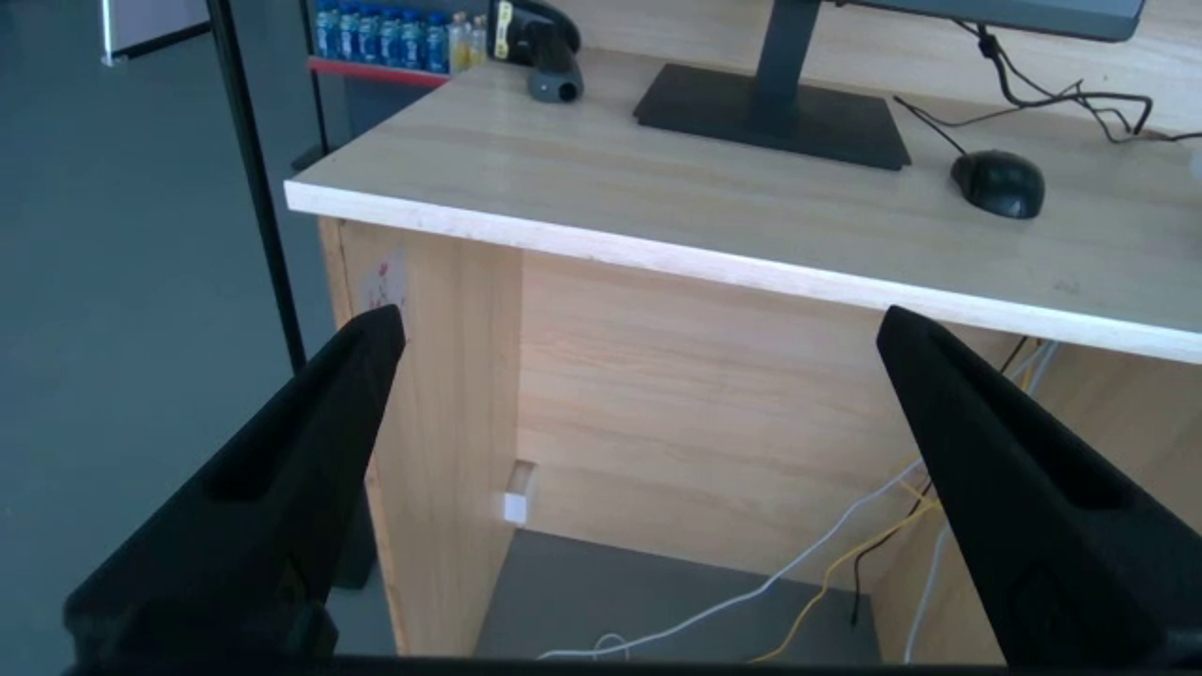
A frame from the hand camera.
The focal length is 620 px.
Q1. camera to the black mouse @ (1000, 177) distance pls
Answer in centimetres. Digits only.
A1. 43.7

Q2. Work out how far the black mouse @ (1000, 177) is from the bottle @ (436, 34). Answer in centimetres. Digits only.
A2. 124.2

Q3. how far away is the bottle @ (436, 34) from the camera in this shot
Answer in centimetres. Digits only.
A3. 134.1

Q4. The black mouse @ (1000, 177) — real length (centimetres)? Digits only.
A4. 6.5

